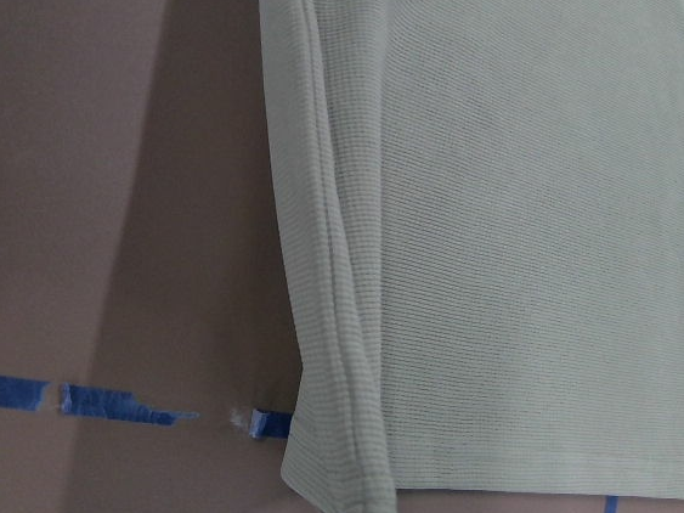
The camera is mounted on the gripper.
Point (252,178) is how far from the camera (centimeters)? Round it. around 22 centimeters
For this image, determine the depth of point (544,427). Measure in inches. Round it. around 12 inches
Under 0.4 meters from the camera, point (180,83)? yes
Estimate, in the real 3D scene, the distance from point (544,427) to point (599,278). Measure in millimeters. around 89 millimeters
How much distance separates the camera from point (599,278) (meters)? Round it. around 0.32 meters
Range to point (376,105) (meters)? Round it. around 0.23 meters
